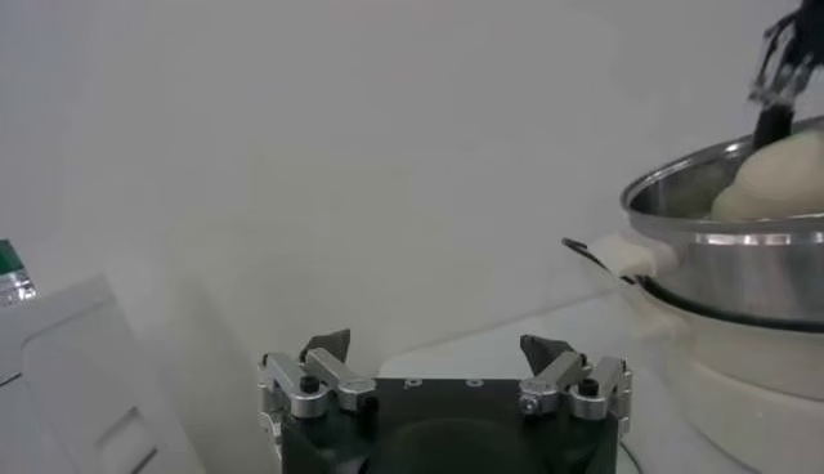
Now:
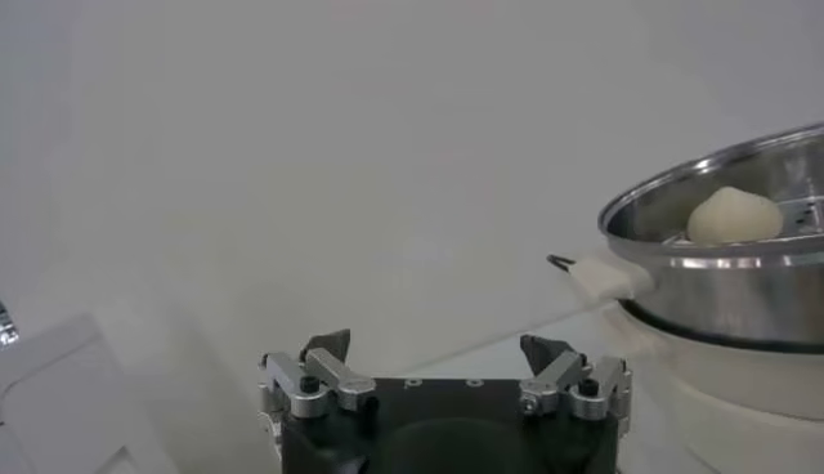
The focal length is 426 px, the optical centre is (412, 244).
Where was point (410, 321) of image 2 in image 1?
[420, 298]
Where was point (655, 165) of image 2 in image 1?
[678, 150]
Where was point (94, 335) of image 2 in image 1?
[109, 298]
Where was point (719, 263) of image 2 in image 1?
[746, 240]
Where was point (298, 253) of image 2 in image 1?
[311, 225]
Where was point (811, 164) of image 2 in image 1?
out of view
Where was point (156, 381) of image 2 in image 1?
[167, 347]
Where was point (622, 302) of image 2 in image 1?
[642, 280]
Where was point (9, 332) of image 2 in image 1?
[26, 288]
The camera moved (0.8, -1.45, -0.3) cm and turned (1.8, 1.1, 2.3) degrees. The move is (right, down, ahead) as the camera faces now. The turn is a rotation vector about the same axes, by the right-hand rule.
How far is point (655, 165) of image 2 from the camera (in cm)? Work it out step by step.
Match in image 1: (678, 150)
Lens distortion: small
With the camera's turn undone = (678, 150) rotated by (-1.8, -1.1, -2.3) degrees = (661, 155)
Parallax in y = 155 - 165 = -10 px
Pixels from centre = 155 - 244 = -89 px
Depth = (focal length * move down - pixels from centre * move ahead) / parallax = (426 * (-1.45) - (-89) * (-0.3)) / (-10) = (-617.7 - 26.7) / (-10) = -644.4 / (-10) = 64.4 cm
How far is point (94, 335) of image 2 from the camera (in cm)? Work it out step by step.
Match in image 1: (109, 298)
Lens distortion: small
With the camera's turn undone = (109, 298) rotated by (-1.8, -1.1, -2.3) degrees = (98, 325)
Parallax in y = 325 - 335 = -10 px
Pixels from centre = 325 - 244 = 81 px
Depth = (focal length * move down - pixels from centre * move ahead) / parallax = (426 * (-1.45) - 81 * (-0.3)) / (-10) = (-617.7 - (-24.3)) / (-10) = -593.4 / (-10) = 59.3 cm
